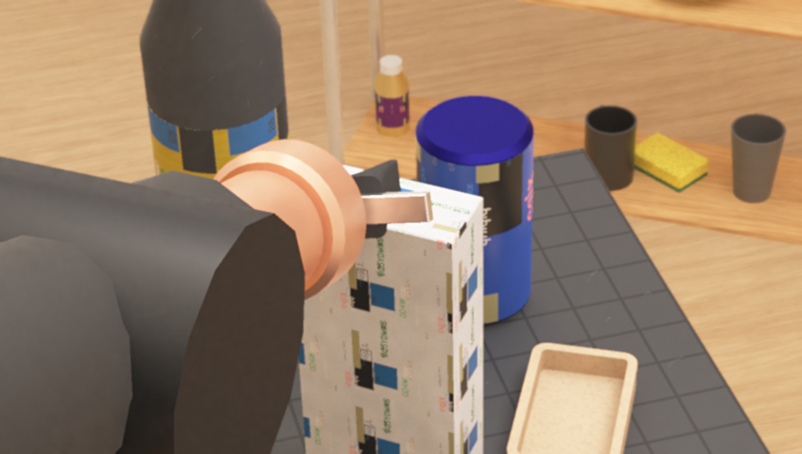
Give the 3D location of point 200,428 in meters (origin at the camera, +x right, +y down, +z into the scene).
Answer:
(-0.063, 0.064, 0.612)

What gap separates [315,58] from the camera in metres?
2.836

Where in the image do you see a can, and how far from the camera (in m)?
(491,170), 1.053 m

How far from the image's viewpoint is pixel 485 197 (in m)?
1.063

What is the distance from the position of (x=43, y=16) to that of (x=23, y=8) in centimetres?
4.2

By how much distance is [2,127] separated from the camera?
106.82 inches

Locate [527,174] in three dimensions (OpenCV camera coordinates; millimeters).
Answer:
(70, -29, 1074)

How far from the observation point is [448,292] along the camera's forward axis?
89.5cm

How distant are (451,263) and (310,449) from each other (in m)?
0.167

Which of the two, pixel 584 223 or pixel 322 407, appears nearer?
pixel 322 407

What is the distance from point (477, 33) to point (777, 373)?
0.835 m

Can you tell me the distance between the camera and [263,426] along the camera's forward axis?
0.666m

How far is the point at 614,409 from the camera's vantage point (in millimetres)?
1061

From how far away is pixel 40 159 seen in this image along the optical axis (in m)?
2.648

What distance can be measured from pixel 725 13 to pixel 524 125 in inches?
51.44

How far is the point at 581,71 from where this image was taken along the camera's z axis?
278.9 cm

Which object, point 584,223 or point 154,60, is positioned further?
point 584,223

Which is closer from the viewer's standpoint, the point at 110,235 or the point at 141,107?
the point at 110,235
